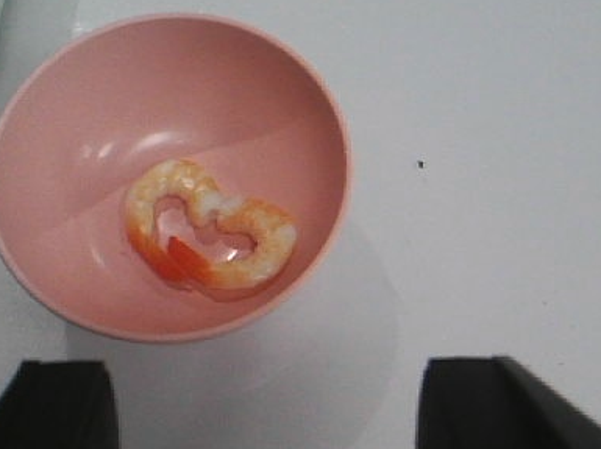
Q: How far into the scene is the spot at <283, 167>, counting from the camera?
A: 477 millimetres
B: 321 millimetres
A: B: 321 millimetres
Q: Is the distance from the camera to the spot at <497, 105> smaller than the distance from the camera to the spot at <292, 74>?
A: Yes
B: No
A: B: No
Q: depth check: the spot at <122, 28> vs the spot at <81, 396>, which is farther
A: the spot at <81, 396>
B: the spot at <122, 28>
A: B: the spot at <122, 28>
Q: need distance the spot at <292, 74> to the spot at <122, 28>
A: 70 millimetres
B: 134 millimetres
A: A: 70 millimetres
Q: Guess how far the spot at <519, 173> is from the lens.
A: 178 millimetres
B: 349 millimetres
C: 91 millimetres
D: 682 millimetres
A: B: 349 millimetres
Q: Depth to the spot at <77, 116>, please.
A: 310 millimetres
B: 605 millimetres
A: A: 310 millimetres
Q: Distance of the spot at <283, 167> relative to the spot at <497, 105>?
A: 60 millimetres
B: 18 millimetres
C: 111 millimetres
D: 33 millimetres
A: C: 111 millimetres
